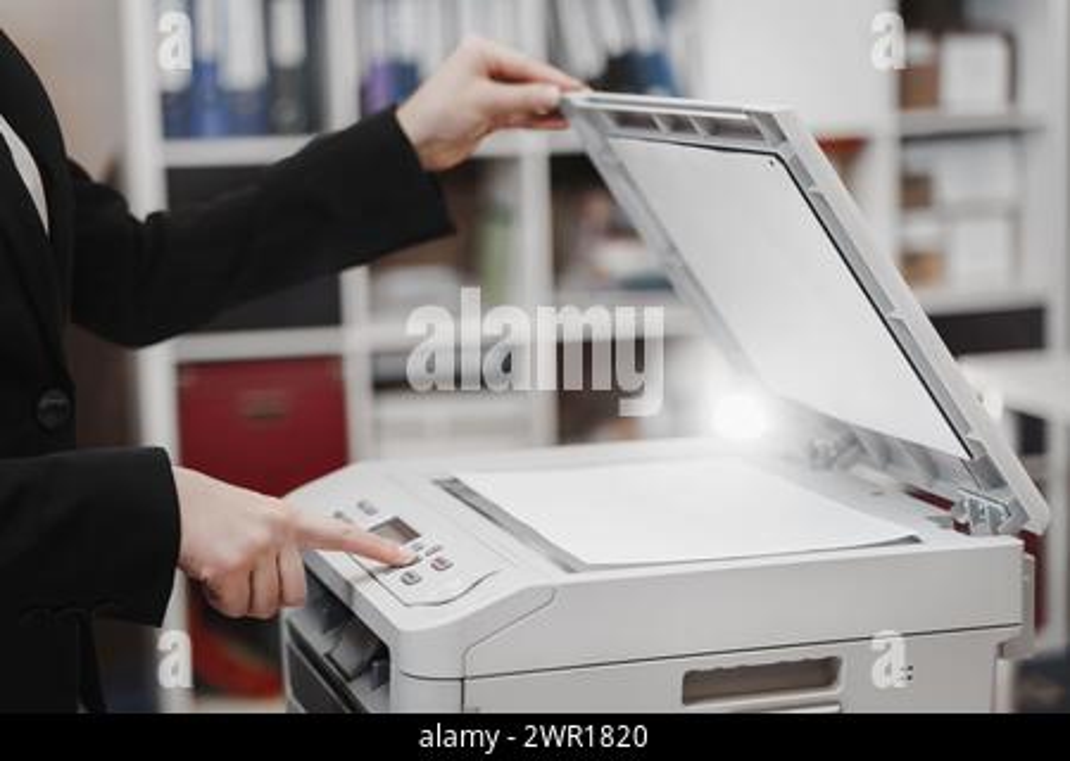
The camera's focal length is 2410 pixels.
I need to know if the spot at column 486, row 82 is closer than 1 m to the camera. No.
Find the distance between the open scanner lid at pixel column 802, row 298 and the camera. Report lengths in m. 1.53
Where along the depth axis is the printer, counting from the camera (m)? 1.52
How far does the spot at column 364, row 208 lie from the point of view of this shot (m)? 1.78
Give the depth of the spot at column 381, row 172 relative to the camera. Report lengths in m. 1.77
